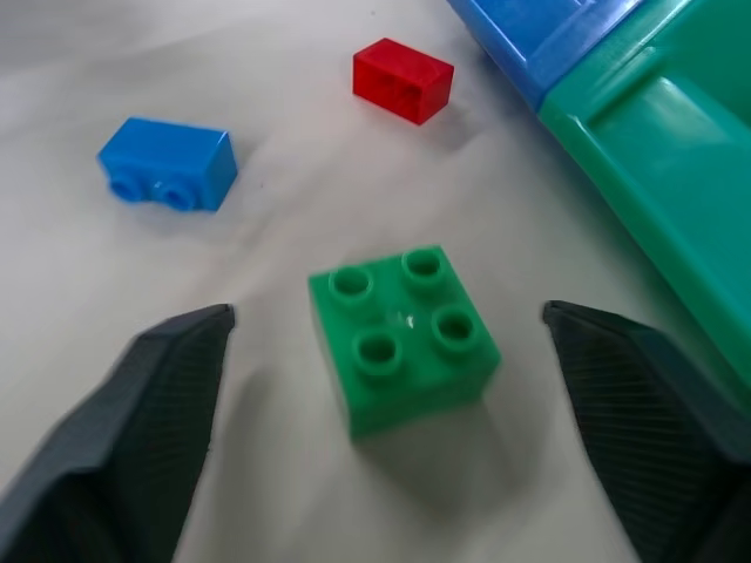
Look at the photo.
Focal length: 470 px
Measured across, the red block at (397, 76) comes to 2.4 cm.
